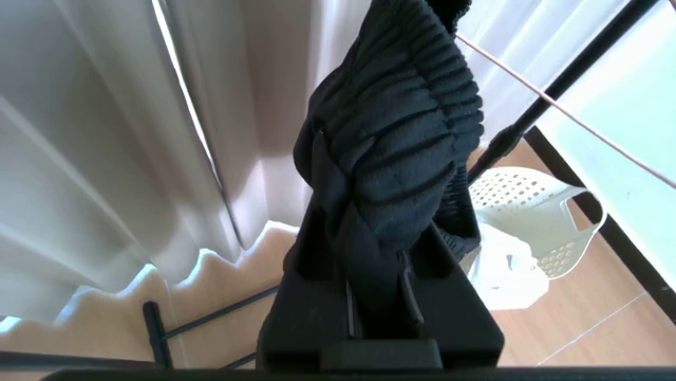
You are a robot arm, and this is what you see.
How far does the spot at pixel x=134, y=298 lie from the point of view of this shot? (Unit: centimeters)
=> 111.9
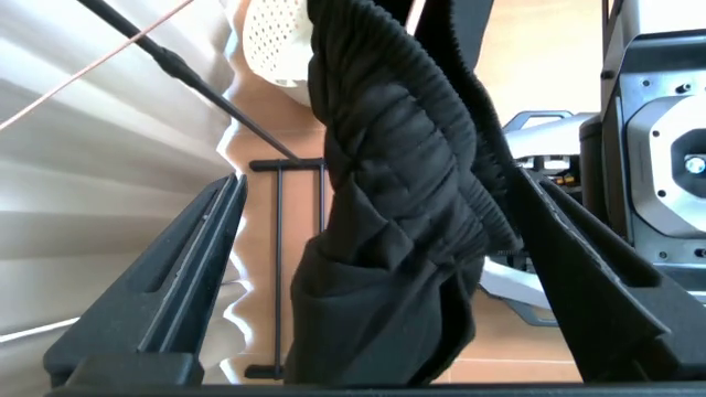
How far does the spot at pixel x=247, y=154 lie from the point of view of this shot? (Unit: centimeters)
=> 140.5
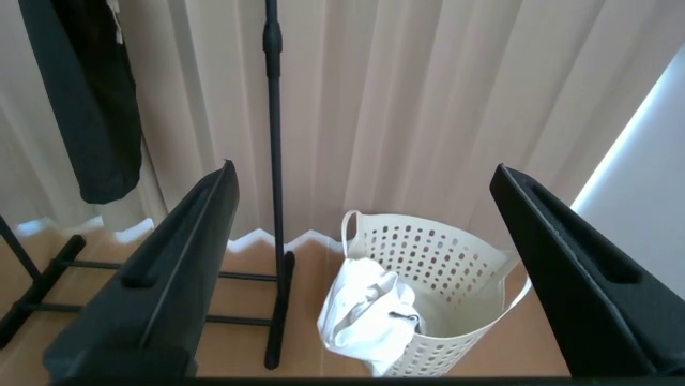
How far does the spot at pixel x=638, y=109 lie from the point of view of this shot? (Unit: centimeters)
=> 98.6
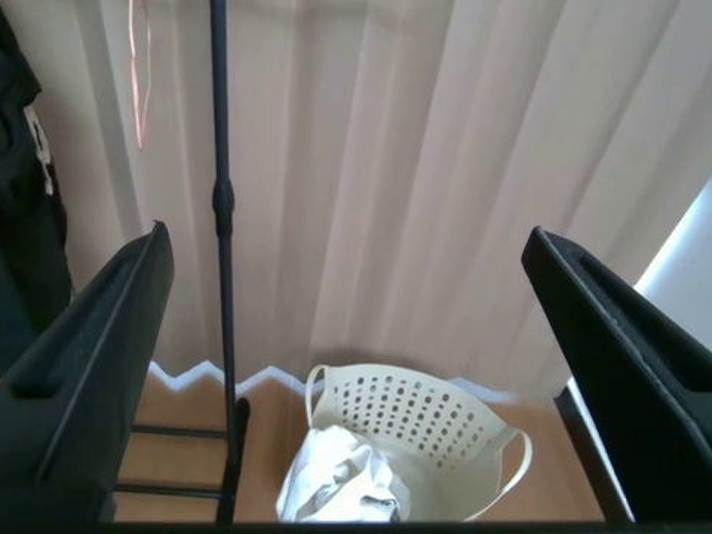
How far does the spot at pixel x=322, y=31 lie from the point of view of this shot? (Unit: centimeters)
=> 83.4
